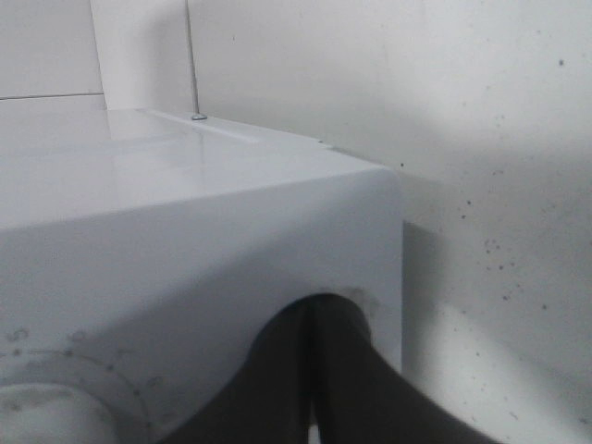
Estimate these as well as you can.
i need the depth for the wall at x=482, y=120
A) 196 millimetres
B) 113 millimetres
B
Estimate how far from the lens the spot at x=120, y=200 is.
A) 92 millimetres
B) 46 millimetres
A
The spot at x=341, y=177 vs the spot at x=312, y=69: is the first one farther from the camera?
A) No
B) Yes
A
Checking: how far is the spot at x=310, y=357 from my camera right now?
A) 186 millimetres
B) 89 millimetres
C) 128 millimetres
B
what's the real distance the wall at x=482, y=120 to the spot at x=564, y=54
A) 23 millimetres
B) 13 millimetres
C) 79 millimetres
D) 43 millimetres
A
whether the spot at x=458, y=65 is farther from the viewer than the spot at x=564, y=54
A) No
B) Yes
B
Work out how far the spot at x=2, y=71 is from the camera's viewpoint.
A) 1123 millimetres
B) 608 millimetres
B
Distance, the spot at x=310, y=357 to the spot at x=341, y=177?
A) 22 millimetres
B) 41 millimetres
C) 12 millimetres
B
